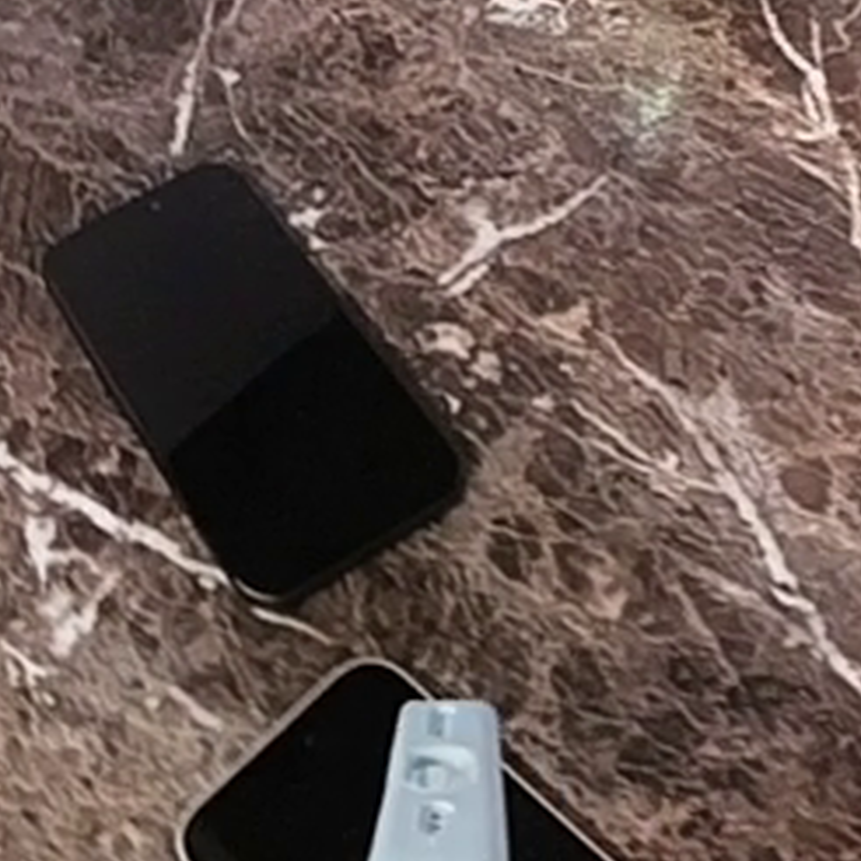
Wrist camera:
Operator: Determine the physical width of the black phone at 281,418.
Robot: 2.8 inches
